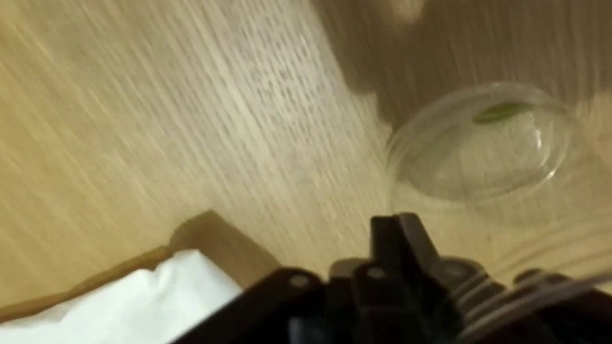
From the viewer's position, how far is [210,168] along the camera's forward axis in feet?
0.652

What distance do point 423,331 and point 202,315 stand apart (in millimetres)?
152

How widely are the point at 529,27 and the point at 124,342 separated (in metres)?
0.224

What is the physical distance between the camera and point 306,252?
21.8 centimetres

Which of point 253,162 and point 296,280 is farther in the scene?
point 253,162

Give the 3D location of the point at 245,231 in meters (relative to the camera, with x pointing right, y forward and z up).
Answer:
(-0.025, 0.216, -0.025)

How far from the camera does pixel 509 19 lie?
0.152m

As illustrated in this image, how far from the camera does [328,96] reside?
17.5cm

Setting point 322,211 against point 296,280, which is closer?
point 296,280

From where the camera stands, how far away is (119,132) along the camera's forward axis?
0.194 meters

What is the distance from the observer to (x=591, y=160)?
0.580 feet

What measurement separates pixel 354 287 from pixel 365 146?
74 mm

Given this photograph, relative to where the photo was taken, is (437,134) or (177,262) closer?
(437,134)

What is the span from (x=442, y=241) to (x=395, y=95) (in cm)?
6.6

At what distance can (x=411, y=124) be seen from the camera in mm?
176

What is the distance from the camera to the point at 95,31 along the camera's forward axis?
0.562 ft

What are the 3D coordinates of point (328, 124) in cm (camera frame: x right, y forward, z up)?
(0.8, 18.1, 1.6)
